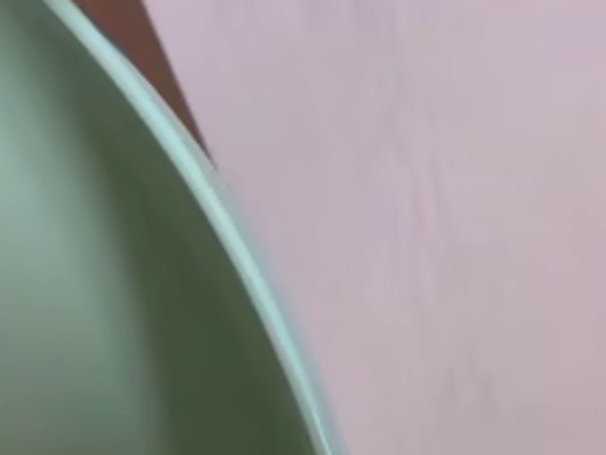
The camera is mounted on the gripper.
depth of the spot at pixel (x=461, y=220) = 0.610m
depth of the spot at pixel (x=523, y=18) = 0.517m
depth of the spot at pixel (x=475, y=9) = 0.521m
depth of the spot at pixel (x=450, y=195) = 0.600m
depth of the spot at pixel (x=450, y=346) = 0.679m
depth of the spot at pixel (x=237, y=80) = 0.591m
